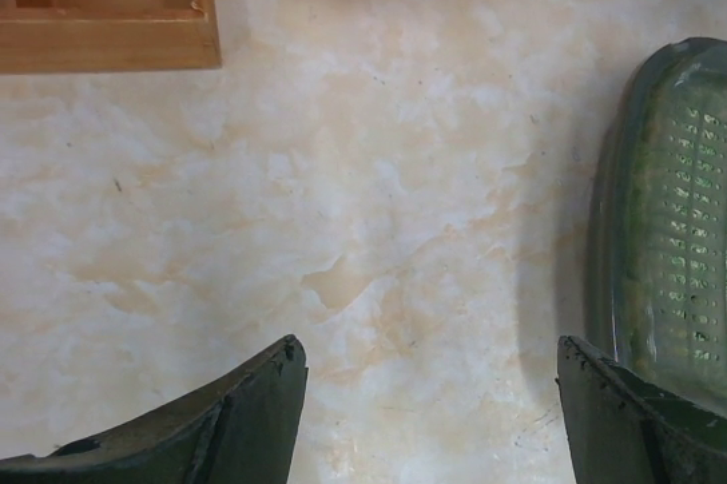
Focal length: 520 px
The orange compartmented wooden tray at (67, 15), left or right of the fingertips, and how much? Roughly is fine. left: 7 in
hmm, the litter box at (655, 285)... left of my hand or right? right
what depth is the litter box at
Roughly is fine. 11 in
